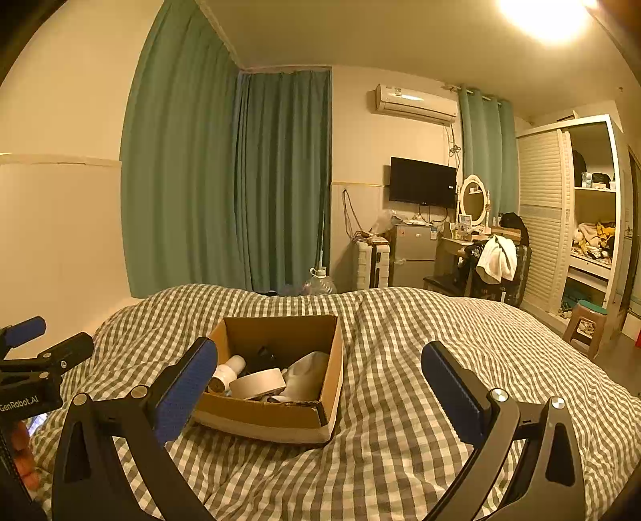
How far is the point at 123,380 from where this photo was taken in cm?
27.1

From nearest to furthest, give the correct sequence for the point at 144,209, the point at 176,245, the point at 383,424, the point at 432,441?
the point at 432,441 < the point at 383,424 < the point at 144,209 < the point at 176,245

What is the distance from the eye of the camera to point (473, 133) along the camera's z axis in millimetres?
2081

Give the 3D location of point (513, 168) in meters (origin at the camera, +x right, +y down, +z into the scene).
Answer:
(2.350, -1.217, 2.116)

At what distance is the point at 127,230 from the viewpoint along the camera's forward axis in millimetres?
829

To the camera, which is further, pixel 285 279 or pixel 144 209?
pixel 285 279

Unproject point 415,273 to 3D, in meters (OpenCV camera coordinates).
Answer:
(0.856, 0.048, 2.095)

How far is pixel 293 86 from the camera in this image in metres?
2.077

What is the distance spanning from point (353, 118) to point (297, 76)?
783 millimetres

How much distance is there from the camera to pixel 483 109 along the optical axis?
6.517 feet

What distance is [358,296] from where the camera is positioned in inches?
23.88

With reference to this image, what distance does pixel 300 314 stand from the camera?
55.0 centimetres

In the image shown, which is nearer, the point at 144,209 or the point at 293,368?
the point at 293,368

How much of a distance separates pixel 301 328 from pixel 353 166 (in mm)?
2197

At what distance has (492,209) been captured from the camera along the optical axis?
224.7 cm

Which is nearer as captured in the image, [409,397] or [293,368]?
[409,397]

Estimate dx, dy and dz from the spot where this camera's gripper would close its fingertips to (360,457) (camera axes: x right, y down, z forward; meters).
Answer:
(0.040, 0.156, 0.065)

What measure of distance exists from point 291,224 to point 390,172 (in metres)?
1.120

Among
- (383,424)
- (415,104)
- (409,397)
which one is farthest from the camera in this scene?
(415,104)

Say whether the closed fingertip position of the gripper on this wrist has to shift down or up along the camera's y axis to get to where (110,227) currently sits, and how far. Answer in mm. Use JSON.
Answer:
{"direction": "up", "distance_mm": 195}

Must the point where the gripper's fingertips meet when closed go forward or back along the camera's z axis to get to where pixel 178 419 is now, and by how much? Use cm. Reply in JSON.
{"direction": "back", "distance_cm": 6.2}

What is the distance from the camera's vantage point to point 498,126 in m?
1.991

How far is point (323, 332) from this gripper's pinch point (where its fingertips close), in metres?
0.302

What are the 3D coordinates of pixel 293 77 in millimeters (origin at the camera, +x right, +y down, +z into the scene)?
(-278, -2046, 2048)

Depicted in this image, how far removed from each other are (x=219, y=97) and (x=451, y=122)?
2364 millimetres

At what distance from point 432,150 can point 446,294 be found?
1565 millimetres

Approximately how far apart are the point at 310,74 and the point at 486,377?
286.5 cm
